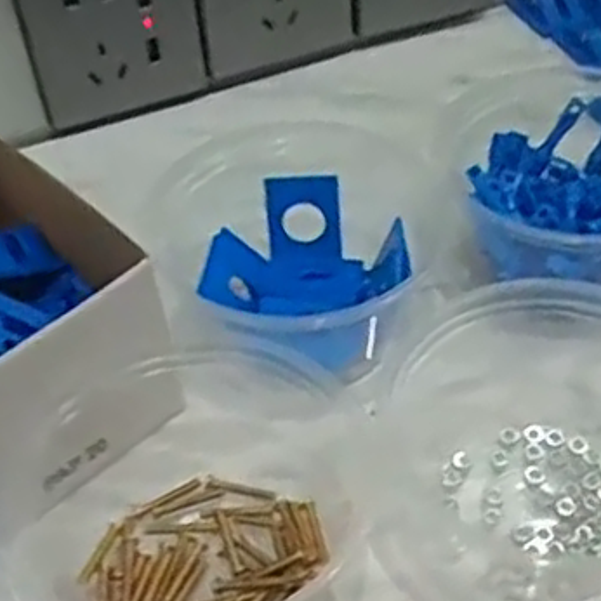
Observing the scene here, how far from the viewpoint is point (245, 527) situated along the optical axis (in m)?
0.35

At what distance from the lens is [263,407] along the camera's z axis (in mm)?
402

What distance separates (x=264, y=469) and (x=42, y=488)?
81 mm

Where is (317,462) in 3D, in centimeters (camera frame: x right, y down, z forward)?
(0.6, 6.2, 38.2)

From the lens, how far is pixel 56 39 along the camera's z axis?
49.3 centimetres

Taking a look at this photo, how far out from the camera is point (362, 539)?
0.36 meters

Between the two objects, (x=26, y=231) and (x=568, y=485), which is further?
(x=26, y=231)

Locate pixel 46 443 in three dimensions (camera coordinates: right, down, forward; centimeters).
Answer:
(-8.8, 5.0, 35.4)

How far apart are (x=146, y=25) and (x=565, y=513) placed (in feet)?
1.02

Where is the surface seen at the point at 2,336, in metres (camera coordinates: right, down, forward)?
(-0.111, 0.014, 0.386)

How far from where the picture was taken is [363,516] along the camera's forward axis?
363 millimetres

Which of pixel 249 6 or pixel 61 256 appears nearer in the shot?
pixel 61 256

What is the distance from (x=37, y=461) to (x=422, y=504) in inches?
5.40

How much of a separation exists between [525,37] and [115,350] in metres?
0.34

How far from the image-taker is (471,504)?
35.7cm

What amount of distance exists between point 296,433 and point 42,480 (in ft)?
0.32

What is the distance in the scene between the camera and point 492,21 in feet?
1.92

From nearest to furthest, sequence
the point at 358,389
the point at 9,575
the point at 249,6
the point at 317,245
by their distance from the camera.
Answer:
the point at 9,575 < the point at 358,389 < the point at 317,245 < the point at 249,6

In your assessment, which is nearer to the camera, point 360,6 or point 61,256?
point 61,256

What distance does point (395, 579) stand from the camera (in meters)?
0.34

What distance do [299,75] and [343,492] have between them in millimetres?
275

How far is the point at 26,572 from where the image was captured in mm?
353

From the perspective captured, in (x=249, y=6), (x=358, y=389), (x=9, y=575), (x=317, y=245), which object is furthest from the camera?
(x=249, y=6)
